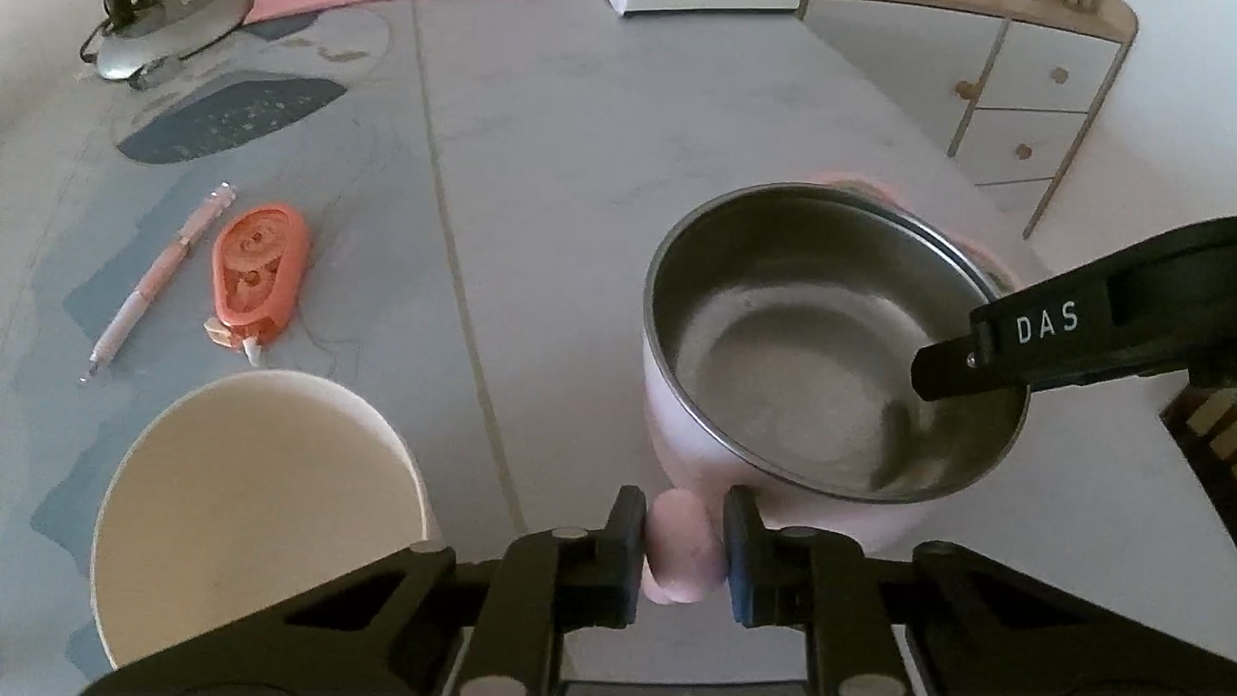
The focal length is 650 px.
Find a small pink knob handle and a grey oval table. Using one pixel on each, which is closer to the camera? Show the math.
Small pink knob handle: pixel (681, 559), depth: about 13.1 cm
Grey oval table: pixel (603, 117), depth: about 37.7 cm
Depths: 13.1 < 37.7
Closer: small pink knob handle
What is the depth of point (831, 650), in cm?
6.7
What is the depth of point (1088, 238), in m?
0.925
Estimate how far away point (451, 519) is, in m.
0.211
